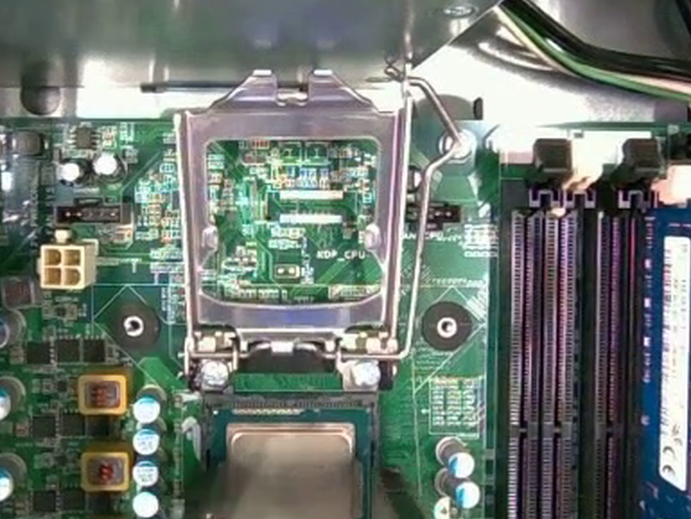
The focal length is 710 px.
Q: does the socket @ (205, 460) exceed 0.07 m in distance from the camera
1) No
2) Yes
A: 2)
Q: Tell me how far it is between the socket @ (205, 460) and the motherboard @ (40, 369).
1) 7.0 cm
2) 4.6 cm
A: 2)
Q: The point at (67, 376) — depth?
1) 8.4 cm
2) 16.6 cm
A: 2)
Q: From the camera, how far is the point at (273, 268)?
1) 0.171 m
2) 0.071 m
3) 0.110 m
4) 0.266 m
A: 1)
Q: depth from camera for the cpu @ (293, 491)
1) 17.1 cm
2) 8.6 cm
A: 1)
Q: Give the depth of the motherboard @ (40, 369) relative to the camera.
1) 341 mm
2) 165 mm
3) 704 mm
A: 2)
